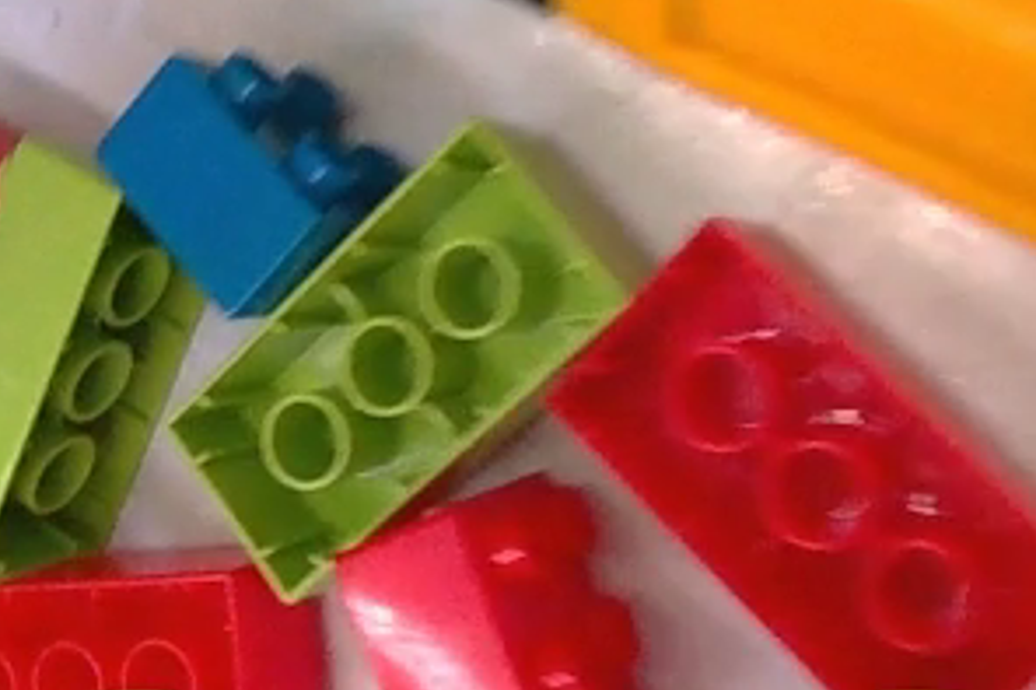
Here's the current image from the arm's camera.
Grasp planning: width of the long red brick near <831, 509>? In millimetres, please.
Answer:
32 millimeters
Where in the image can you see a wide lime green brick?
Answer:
<397, 352>
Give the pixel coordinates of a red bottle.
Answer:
I can't answer that: there isn't a red bottle in the photo.
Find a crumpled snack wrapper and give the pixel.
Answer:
I can't spot any crumpled snack wrapper.
